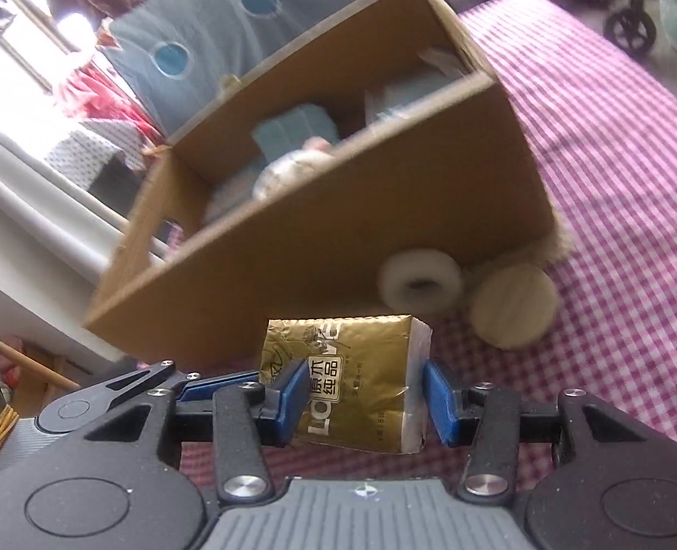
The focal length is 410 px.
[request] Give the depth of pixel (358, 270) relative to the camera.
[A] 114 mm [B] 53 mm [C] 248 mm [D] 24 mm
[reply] C
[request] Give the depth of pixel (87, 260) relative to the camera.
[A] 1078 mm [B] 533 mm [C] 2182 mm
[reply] A
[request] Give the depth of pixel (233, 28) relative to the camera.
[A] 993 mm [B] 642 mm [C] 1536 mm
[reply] C
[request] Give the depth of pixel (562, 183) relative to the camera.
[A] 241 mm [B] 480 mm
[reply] A
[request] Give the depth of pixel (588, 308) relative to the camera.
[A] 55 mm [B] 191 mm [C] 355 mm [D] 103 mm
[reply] B
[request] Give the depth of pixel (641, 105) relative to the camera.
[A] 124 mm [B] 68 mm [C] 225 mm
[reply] C
